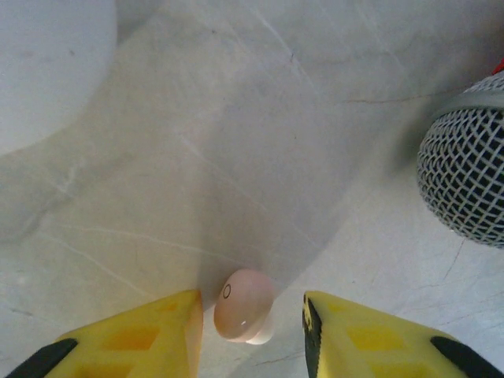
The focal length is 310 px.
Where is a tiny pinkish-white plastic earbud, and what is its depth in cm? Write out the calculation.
Pixel: (244, 305)
Endpoints: (240, 342), (246, 269)
Size in the image = sqrt((246 - 240)^2 + (342 - 269)^2) = 73 px
Real size: about 2.0 cm
Distance = focal length * real size / size in the image = 310 * 2.0 / 73 = 8.5 cm
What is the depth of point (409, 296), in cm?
14.0
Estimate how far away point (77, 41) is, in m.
0.060
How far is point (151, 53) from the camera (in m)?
0.066
